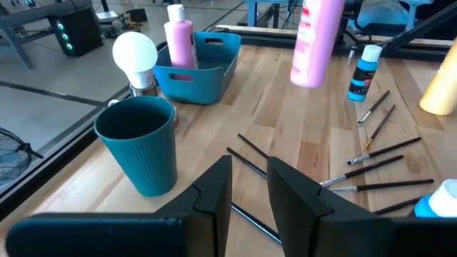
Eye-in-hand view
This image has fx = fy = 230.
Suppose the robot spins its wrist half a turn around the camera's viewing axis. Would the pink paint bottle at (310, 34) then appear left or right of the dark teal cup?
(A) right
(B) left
(B)

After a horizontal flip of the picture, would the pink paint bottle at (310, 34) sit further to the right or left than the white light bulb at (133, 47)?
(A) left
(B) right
(A)

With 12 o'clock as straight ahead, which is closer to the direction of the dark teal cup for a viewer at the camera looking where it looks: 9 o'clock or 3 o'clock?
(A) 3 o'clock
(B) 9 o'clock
(B)

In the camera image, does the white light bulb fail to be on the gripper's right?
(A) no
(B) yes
(B)

